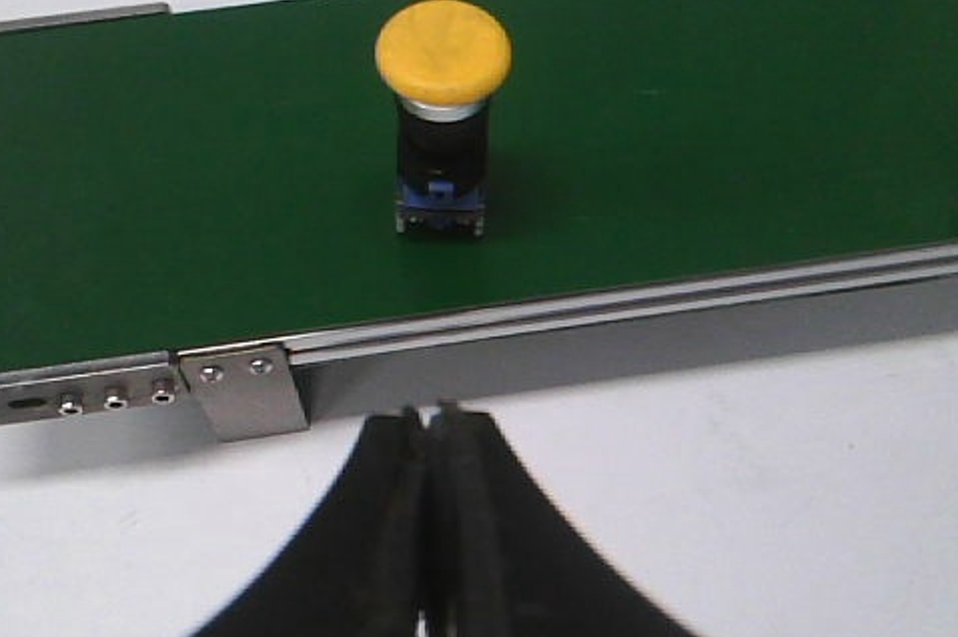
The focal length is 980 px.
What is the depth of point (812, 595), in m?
0.34
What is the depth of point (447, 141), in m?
0.29
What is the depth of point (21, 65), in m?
0.38
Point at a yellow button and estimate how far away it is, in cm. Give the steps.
Location: (445, 55)
Edges: (375, 52), (510, 52)
Size in pixels = 510 - 375 = 135 px
Physical size ≈ 3.7 cm
Distance from the camera = focal length * physical size / size in pixels = 980 * 3.7 / 135 = 26.9 cm
